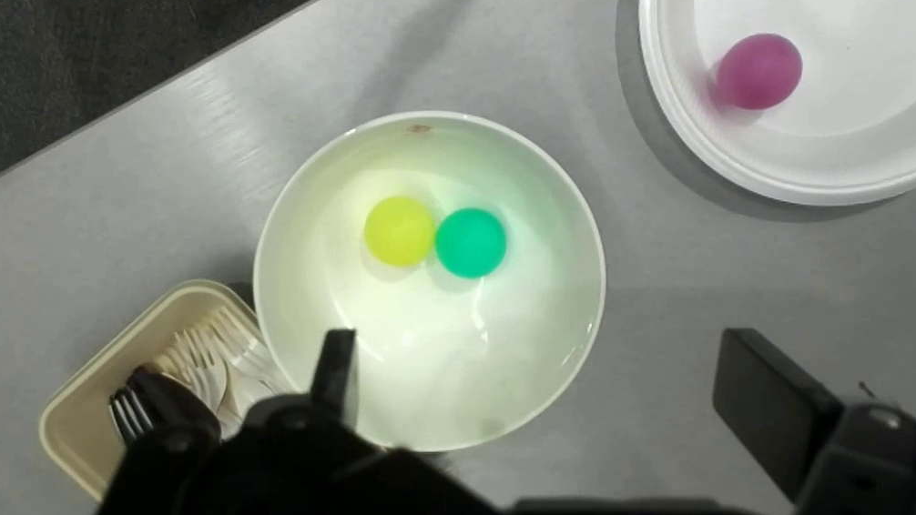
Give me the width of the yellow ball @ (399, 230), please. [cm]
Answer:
3.9 centimeters
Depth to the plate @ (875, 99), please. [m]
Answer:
0.378 meters
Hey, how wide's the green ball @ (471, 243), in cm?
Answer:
3.9 centimeters
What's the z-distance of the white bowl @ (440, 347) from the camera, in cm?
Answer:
40.0 centimeters
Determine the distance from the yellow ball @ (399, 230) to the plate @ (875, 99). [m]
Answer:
0.280 meters
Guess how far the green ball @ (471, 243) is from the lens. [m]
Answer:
0.362 meters
